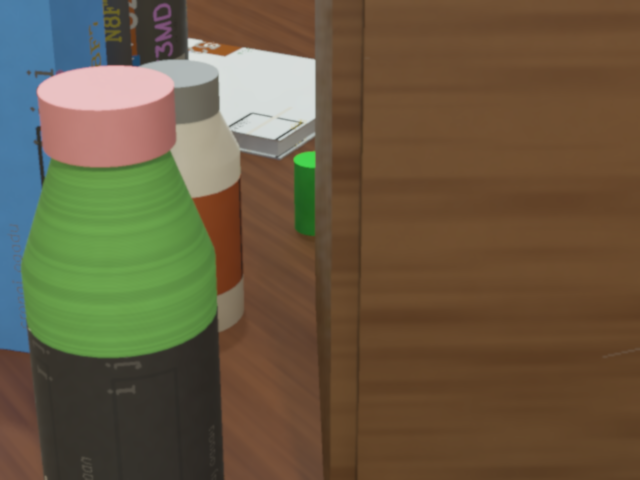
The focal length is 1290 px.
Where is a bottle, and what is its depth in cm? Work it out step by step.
Location: (120, 289)
Edges: (22, 279), (215, 270)
Size in pixels = sqrt((215 - 22)**2 + (279 - 270)**2) = 193 px
Real size ~ 4.4 cm
Depth = focal length * real size / size in pixels = 1290 * 4.4 / 193 = 29.4 cm
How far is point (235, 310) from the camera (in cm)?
47.2
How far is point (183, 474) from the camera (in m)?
0.31
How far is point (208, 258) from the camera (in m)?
0.30
